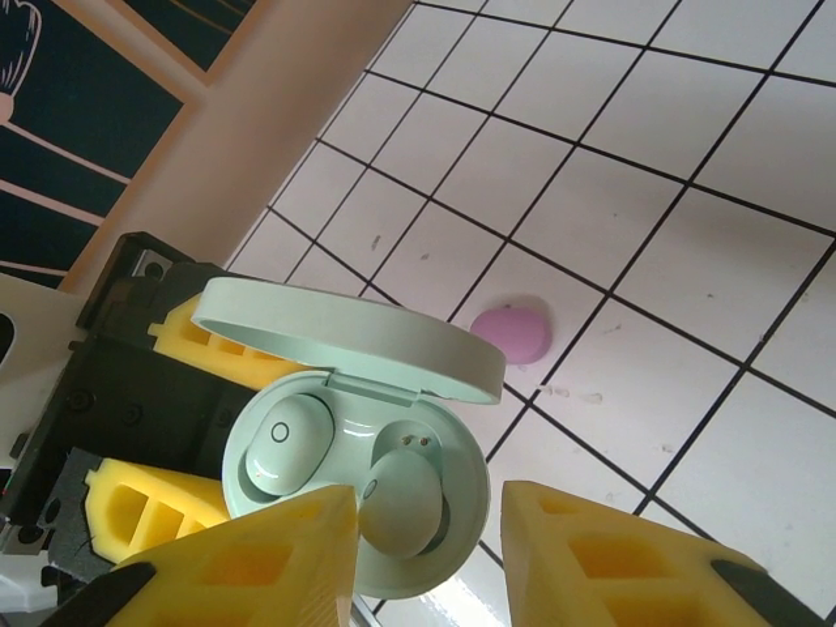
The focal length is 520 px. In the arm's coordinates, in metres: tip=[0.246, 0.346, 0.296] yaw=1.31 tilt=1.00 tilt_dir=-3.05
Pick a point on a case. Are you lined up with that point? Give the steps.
Case: at (340, 431)
Where the gripper would land, going straight down: (430, 509)
Error right in the picture ~ -0.020 m
Error up in the picture ~ 0.016 m
Picture right, in the arm's axes = (cos(yaw), sin(yaw)) = (cos(1.31), sin(1.31)) = (0.258, 0.966)
Picture up, in the arm's axes = (-sin(yaw), cos(yaw)) = (-0.966, 0.258)
Move = error right * picture right + error up * picture up = -0.020 * (0.258, 0.966) + 0.016 * (-0.966, 0.258) = (-0.021, -0.015) m
Goal = tip + move = (0.246, 0.346) + (-0.021, -0.015) = (0.225, 0.331) m
Distance to move = sqrt((-0.021)**2 + (-0.015)**2) = 0.026 m
Lined up (within 0.02 m)? 0.026 >= 0.02, so no
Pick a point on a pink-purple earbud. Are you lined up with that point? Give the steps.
Pink-purple earbud: at (512, 333)
Where the gripper would land, going straight down: (430, 509)
Error right in the picture ~ -0.068 m (measured in the arm's xy plane; from this camera angle, the point appears right of the landing spot)
Error up in the picture ~ 0.153 m
Picture right, in the arm's axes = (cos(yaw), sin(yaw)) = (cos(1.31), sin(1.31)) = (0.258, 0.966)
Picture up, in the arm's axes = (-sin(yaw), cos(yaw)) = (-0.966, 0.258)
Move = error right * picture right + error up * picture up = -0.068 * (0.258, 0.966) + 0.153 * (-0.966, 0.258) = (-0.165, -0.026) m
Goal = tip + move = (0.246, 0.346) + (-0.165, -0.026) = (0.081, 0.320) m
Distance to move = sqrt((-0.165)**2 + (-0.026)**2) = 0.167 m
Lined up (within 0.02 m)? 0.167 >= 0.02, so no
